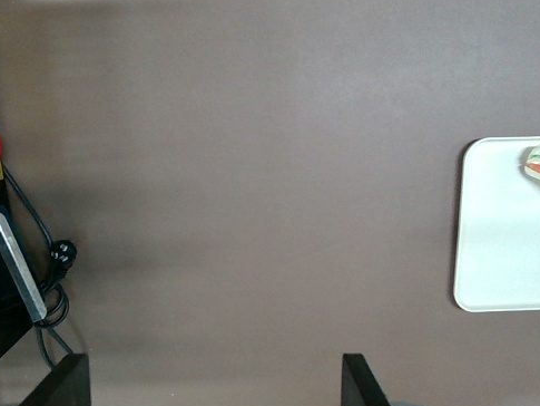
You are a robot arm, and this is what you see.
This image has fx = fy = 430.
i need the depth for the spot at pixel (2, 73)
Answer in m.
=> 0.556 meters
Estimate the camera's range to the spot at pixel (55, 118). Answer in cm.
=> 57.2 centimeters
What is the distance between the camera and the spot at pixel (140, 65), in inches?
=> 22.2 inches
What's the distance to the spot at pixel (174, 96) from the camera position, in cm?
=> 57.4 centimeters
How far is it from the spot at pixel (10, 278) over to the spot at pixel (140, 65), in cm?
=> 32.0 centimeters
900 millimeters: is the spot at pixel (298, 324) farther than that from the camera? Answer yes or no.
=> No
